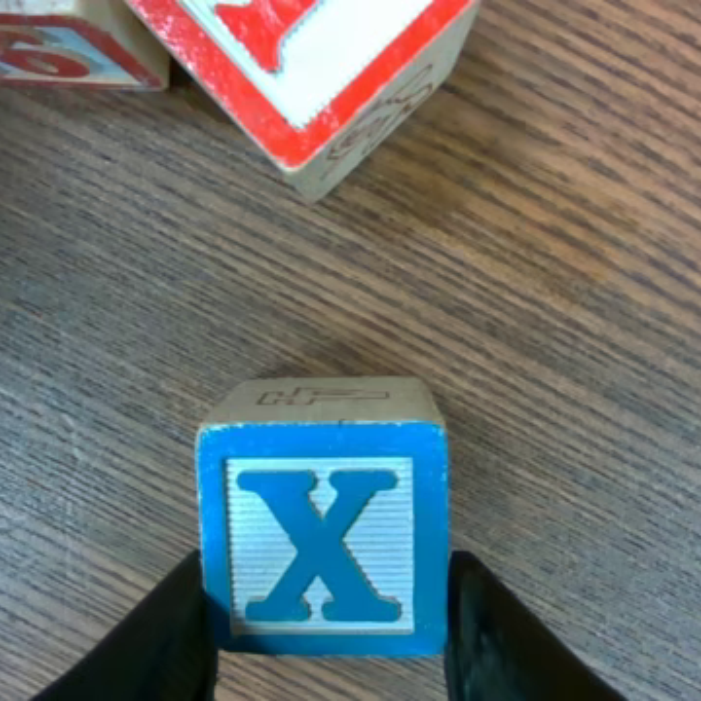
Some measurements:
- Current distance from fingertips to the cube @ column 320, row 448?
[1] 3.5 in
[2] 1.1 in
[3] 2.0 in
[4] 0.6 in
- 2
